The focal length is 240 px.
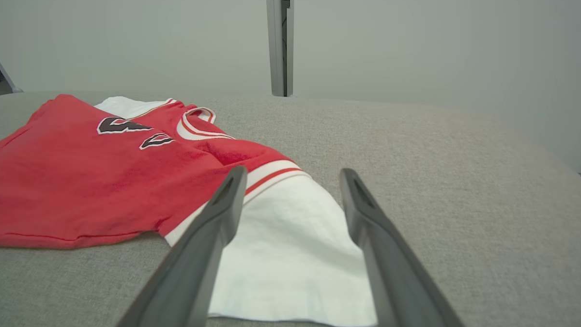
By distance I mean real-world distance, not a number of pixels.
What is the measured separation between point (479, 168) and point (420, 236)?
13.4 cm

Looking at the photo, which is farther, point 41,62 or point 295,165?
point 41,62

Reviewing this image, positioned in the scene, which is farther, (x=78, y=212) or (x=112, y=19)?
(x=112, y=19)

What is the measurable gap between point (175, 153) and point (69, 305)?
0.408 ft

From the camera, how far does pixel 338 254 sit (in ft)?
0.534

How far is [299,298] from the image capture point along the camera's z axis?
0.150m

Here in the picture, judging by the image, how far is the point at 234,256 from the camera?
0.168m

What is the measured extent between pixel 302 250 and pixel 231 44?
627 mm

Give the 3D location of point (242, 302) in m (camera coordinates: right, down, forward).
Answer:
(-0.030, 0.087, 0.149)

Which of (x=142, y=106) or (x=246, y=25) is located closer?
(x=142, y=106)

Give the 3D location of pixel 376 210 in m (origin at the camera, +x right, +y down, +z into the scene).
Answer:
(0.030, 0.016, 0.082)

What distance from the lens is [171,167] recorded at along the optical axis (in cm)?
20.3

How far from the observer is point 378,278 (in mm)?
67

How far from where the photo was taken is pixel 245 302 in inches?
5.87

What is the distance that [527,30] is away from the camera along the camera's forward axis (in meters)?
0.507

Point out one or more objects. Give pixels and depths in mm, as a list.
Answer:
- sleeve (278, 241): 175 mm

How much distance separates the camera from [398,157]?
26.0cm

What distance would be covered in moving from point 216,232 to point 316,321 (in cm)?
10.6
